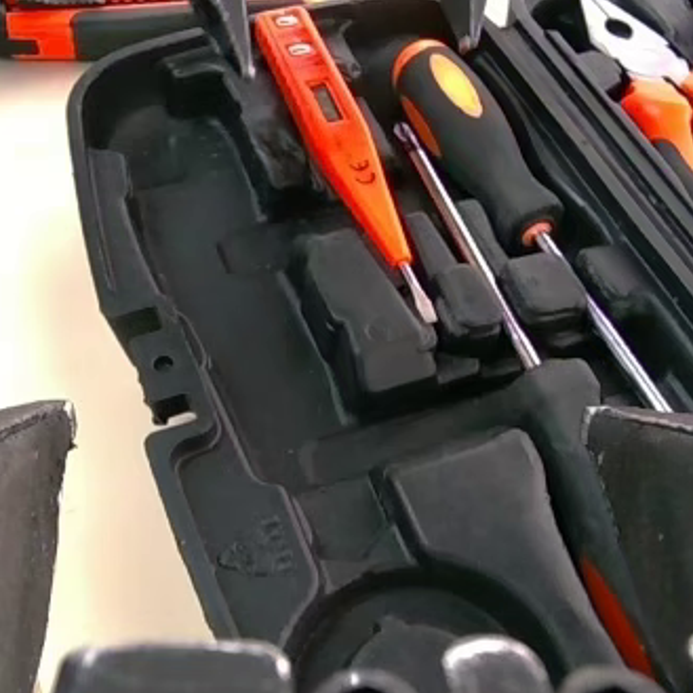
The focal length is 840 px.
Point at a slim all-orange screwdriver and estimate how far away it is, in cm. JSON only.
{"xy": [323, 108], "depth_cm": 24.0}
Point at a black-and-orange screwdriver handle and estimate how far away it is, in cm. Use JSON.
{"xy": [456, 114], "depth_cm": 24.8}
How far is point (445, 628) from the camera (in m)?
0.17
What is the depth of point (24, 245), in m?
0.25
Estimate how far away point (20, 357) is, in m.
0.23
